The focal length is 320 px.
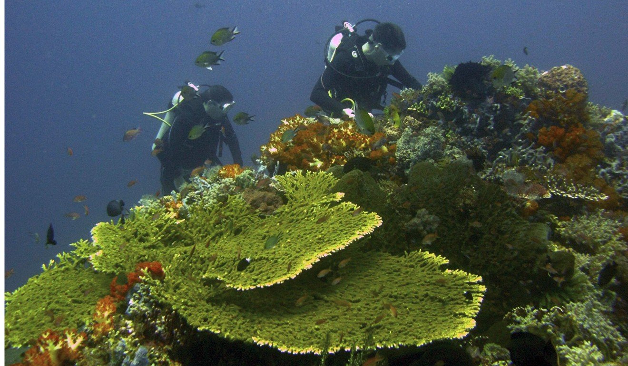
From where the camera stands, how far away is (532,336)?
272 cm

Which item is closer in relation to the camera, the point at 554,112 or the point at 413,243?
the point at 413,243

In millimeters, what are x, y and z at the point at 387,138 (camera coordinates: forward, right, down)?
(6062, 1382, -842)

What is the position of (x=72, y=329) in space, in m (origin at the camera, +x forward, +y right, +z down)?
(3.02, -2.28, 1.38)

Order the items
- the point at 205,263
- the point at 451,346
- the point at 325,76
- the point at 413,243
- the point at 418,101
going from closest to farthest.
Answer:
the point at 451,346, the point at 205,263, the point at 413,243, the point at 418,101, the point at 325,76

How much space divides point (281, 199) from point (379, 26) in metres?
6.07

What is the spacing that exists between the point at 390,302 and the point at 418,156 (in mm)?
3162

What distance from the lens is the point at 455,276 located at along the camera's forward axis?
10.5 feet

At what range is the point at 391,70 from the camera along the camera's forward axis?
9.34 metres

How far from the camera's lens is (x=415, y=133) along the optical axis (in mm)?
6043

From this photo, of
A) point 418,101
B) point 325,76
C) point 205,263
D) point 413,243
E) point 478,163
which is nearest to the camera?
point 205,263

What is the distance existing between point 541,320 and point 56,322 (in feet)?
15.5

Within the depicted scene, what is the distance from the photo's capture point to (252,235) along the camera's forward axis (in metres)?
3.58

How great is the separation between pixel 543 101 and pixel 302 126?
5.00 m

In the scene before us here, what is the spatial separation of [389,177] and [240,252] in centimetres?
336

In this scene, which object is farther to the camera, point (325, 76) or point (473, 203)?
point (325, 76)

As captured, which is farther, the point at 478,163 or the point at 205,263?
the point at 478,163

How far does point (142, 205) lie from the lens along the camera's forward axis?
249 inches

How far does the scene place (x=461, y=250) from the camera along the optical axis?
3658 mm

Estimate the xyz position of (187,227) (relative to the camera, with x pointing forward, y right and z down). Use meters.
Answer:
(3.90, -1.54, 0.55)

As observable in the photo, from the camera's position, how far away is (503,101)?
6.62 meters

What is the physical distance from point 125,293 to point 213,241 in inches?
38.2

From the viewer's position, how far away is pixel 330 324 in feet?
8.89
